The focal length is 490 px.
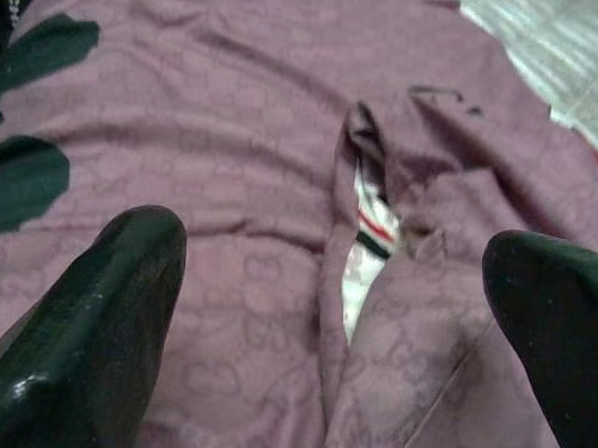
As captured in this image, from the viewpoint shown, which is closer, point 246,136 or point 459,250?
point 459,250

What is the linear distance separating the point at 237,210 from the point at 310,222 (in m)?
0.033

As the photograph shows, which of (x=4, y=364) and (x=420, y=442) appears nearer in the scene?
(x=4, y=364)

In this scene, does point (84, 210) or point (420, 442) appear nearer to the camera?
point (420, 442)

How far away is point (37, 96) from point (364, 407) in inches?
10.26

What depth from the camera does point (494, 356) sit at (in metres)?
0.124

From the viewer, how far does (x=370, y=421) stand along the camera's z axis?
103mm

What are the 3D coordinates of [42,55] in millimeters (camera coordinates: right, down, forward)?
(-169, -112, 320)

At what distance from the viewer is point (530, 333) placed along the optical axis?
8.7cm

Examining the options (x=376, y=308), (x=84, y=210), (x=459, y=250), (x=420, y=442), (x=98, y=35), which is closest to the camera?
(x=420, y=442)

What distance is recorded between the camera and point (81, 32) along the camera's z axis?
13.09 inches

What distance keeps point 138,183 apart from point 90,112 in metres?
0.052

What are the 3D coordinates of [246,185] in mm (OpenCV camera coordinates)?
(-25, -19, 236)

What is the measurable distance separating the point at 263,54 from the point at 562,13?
0.522 meters

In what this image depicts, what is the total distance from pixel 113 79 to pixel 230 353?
0.721ft

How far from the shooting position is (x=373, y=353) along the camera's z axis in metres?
0.116

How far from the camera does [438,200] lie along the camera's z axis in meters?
0.192

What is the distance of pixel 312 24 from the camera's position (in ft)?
1.385

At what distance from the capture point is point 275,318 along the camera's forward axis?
0.157 metres

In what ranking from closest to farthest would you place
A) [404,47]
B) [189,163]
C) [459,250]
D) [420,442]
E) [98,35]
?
[420,442] → [459,250] → [189,163] → [98,35] → [404,47]

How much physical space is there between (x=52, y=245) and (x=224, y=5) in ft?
0.980

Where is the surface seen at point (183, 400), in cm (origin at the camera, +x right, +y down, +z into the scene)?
(-2.8, 4.3, 11.9)

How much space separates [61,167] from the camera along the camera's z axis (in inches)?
9.10
